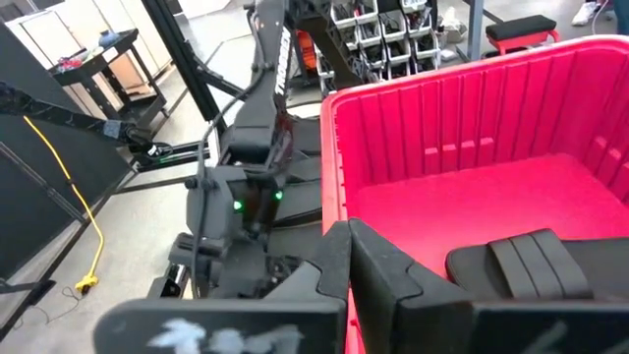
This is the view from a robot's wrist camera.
- please estimate depth for the point at (15,243)
Use meters.
- 2.01 m
- please estimate depth for the point at (137,282)
Use meters.
- 1.81 m
- please estimate depth for the point at (389,202)
Use meters.
- 0.58 m
- please estimate depth for the point at (542,27)
Use meters.
- 2.08 m
- please estimate depth for the point at (221,139)
Use meters.
- 0.80 m
- please estimate depth for the point at (4,62)
Use meters.
- 1.97 m
- Give me the depth of the point at (234,125). Use meters.
- 0.41 m
